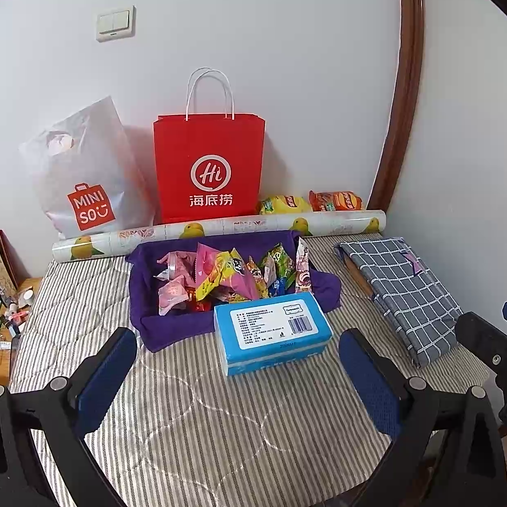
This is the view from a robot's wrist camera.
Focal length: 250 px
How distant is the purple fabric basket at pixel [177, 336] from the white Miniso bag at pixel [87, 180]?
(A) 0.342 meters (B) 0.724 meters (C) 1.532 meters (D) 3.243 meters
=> (A)
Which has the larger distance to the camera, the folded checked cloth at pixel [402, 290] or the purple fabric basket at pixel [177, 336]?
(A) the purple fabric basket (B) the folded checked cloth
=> (B)
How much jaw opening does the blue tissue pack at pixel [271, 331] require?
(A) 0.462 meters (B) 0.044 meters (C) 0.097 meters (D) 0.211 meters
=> (C)
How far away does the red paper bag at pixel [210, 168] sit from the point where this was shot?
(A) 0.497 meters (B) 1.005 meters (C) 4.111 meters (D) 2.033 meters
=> (A)
